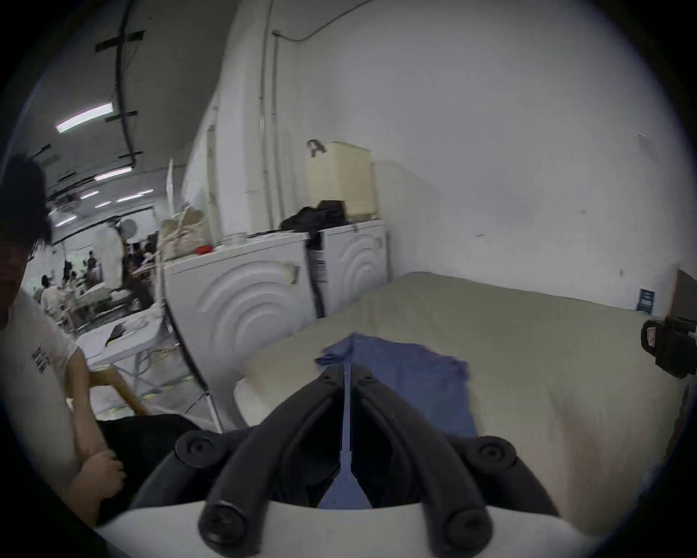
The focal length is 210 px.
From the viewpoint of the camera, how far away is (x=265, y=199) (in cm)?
151.3

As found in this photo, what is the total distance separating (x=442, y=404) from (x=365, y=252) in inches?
35.42

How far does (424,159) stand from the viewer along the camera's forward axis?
1079 millimetres

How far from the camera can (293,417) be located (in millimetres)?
63

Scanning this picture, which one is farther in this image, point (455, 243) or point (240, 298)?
point (455, 243)

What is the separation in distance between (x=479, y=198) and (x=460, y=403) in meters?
1.063

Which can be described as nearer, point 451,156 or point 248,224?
point 451,156

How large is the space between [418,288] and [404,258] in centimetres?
40.9

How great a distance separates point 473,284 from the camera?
1006mm

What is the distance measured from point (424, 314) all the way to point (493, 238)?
676 mm

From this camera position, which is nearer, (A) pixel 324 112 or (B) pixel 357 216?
(B) pixel 357 216

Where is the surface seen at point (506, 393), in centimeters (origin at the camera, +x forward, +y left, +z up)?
(33.5, -36.6, -26.4)

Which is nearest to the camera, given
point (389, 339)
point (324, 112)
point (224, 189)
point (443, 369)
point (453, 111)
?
point (443, 369)

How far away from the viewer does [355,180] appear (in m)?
1.157

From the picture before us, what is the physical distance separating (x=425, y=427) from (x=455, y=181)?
1286 millimetres

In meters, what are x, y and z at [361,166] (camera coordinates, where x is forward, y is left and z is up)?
(1.184, -0.081, 0.725)

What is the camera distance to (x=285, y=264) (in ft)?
2.509

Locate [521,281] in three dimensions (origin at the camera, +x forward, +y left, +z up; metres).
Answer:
(0.904, -0.984, -0.008)

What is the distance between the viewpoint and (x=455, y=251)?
1145mm

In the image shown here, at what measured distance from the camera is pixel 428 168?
3.567 ft

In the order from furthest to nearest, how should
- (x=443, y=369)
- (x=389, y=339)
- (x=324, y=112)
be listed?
(x=324, y=112) > (x=389, y=339) > (x=443, y=369)

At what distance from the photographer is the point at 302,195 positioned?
177.3cm

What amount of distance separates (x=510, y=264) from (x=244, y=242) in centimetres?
133.0
